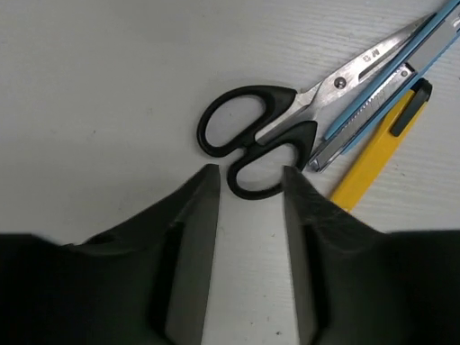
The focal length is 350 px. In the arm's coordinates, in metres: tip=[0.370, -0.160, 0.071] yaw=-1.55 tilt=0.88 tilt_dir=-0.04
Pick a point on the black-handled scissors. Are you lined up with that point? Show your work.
Black-handled scissors: pixel (286, 122)
Going straight down, the gripper lands at: (248, 161)
Gap right in the image ≈ 0.022 m
Gap up in the image ≈ 0.022 m
Image right, in the arm's axes = (cos(yaw), sin(yaw)) = (cos(-1.55), sin(-1.55)) = (0.021, -1.000)
Image up, in the arm's axes = (-sin(yaw), cos(yaw)) = (1.000, 0.021)
Move = gap right · image right + gap up · image up = 0.022 · (0.021, -1.000) + 0.022 · (1.000, 0.021) = (0.022, -0.022) m
New position = tip + move = (0.370, -0.160) + (0.022, -0.022) = (0.392, -0.182) m
Distance to move = √(0.022² + (-0.022)²) = 0.031 m
Lined up (within 0.02 m)? 0.031 ≥ 0.02, so no
